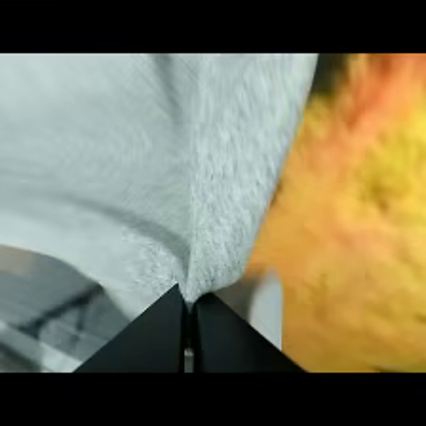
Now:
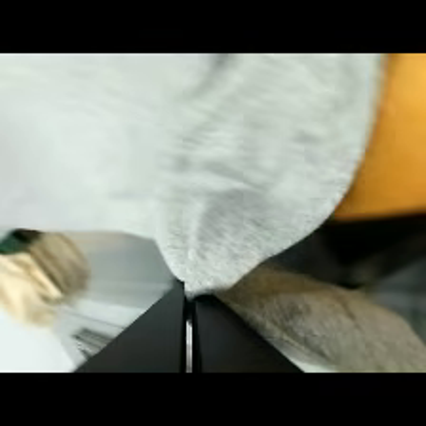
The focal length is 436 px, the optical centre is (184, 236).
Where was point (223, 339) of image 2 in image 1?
on the gripper
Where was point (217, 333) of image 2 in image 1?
on the gripper
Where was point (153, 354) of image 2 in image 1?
on the gripper
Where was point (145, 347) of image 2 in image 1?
on the gripper
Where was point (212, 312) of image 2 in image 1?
on the gripper
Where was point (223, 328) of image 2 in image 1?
on the gripper
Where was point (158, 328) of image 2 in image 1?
on the gripper
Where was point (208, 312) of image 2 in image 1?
on the gripper
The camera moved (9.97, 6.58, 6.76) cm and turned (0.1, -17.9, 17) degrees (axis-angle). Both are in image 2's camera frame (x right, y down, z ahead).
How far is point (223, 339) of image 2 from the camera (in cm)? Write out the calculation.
Same point in image 1: it moves with the camera, so can't triangulate
Depth by eye ≈ 14.0 cm
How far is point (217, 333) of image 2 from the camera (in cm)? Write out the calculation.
Same point in image 1: it moves with the camera, so can't triangulate
Depth by eye ≈ 14.4 cm
